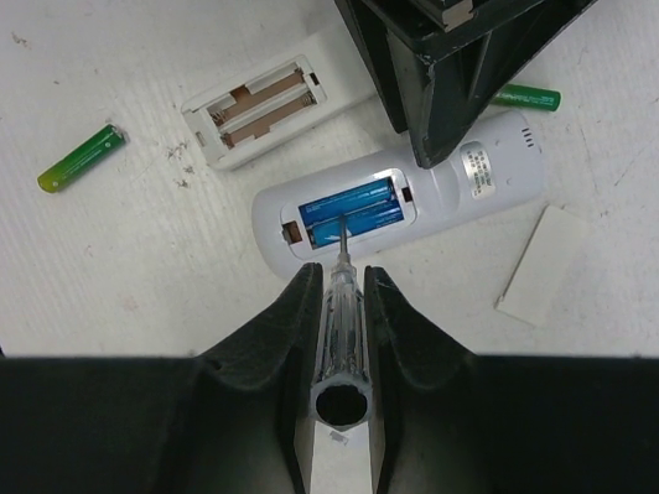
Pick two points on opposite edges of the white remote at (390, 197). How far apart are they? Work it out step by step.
Physical span: about 14.1 cm
Edges: (256, 242), (539, 148)
Span in the image = sqrt((539 - 256)^2 + (242 - 148)^2) = 298 px
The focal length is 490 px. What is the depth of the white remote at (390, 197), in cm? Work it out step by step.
Depth = focal length * physical span / span in the image = 490 * 14.1 / 298 = 23.2 cm
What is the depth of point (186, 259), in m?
0.24
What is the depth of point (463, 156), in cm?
22.6
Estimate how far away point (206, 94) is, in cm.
21.7
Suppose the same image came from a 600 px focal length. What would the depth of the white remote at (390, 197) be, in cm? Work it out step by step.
Depth = focal length * physical span / span in the image = 600 * 14.1 / 298 = 28.4 cm
